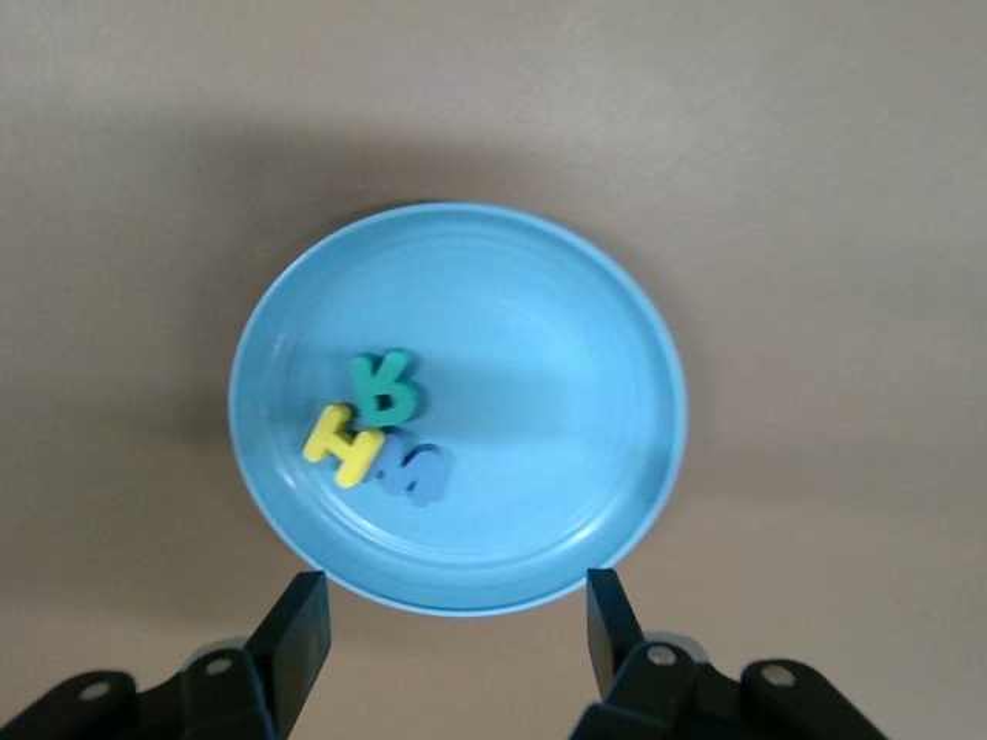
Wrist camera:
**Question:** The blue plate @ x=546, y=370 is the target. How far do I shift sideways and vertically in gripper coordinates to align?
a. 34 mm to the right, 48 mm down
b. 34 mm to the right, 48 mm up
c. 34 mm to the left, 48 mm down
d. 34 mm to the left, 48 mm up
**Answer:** b

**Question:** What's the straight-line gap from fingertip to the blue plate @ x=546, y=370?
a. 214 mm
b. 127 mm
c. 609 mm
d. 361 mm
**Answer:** b

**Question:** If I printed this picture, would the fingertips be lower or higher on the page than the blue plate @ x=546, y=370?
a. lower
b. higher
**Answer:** a

